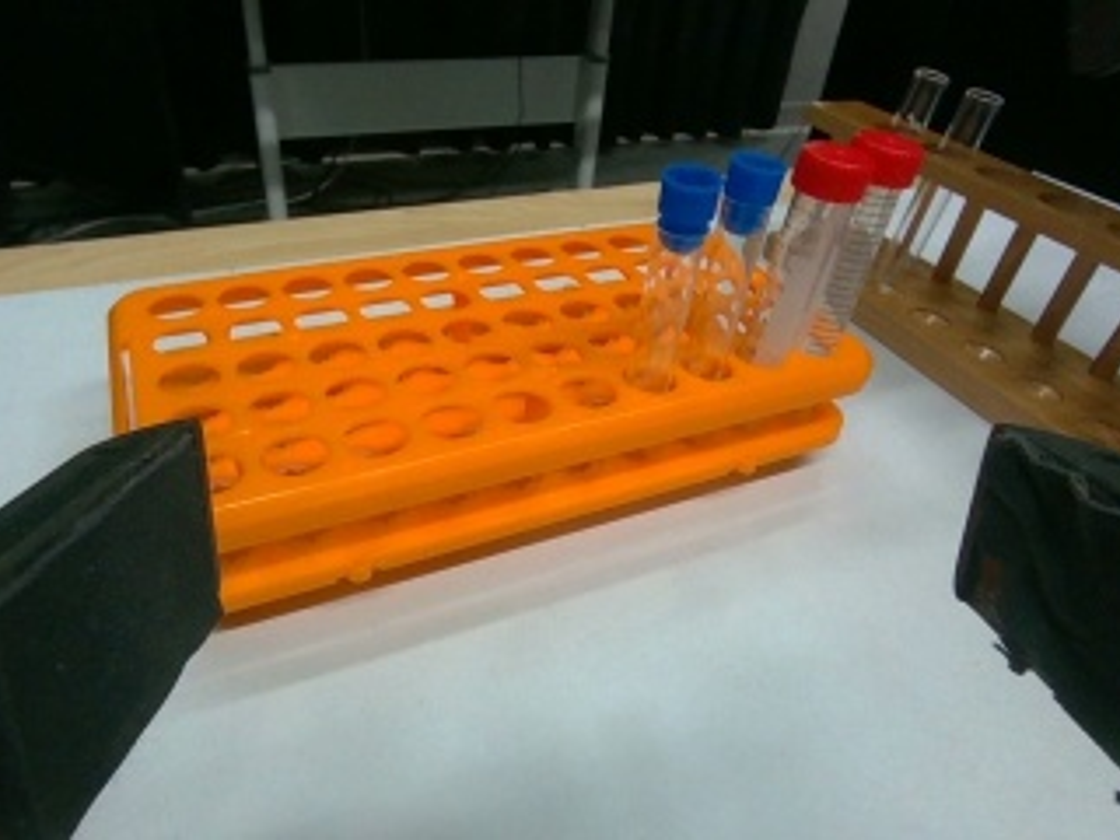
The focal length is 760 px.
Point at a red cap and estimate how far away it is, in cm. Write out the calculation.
Position in the image: (831, 169)
Edge pixels: (800, 161), (866, 183)
Size in the image = sqrt((866 - 800)^2 + (183 - 161)^2) = 70 px
True size ≈ 1.9 cm
Depth = focal length * true size / size in the image = 760 * 1.9 / 70 = 20.6 cm
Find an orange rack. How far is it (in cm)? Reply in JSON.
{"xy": [428, 425], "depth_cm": 22.1}
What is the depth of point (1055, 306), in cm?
34.0
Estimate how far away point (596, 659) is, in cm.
21.7
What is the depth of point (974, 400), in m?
0.327
